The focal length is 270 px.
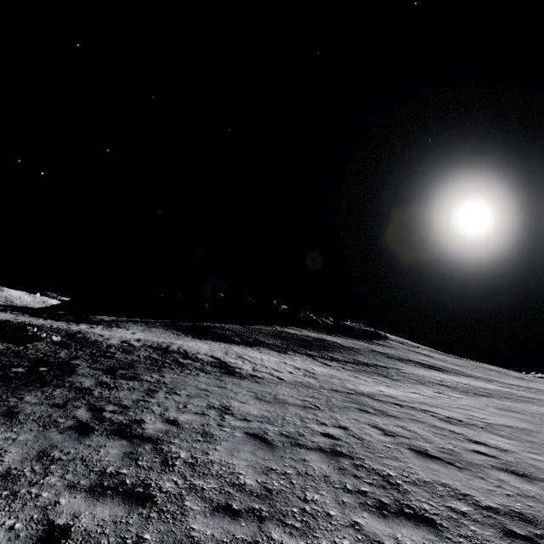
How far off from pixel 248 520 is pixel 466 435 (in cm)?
864

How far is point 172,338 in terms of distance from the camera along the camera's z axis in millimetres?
30953

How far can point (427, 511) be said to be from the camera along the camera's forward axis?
4.23 metres

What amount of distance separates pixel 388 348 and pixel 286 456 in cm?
5853

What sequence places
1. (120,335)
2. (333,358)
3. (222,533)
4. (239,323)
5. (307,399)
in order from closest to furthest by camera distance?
(222,533)
(307,399)
(120,335)
(333,358)
(239,323)

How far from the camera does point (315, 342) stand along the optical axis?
45.8 meters

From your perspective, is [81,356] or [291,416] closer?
[291,416]

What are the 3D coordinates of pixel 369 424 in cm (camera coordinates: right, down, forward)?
(312, 489, 871)

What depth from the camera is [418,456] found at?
21.2ft

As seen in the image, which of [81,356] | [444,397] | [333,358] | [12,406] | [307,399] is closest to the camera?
[12,406]

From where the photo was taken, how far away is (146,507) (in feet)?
12.2

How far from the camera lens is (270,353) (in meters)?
30.4

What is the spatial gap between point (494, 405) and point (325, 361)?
1548cm

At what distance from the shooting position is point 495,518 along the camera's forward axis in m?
4.21

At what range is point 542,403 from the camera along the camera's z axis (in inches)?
875

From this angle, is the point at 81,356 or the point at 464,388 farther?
the point at 464,388

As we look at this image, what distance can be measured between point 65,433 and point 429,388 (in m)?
23.9

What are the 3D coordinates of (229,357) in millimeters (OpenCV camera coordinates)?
(-3617, 7199, 22922)

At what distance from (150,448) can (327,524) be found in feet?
12.2

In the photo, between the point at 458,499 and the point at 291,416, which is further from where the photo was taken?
the point at 291,416

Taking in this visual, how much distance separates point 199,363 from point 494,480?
1663cm

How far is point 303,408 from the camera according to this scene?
32.4 ft

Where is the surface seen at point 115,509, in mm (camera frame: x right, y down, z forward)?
(-2107, 3192, 3654)
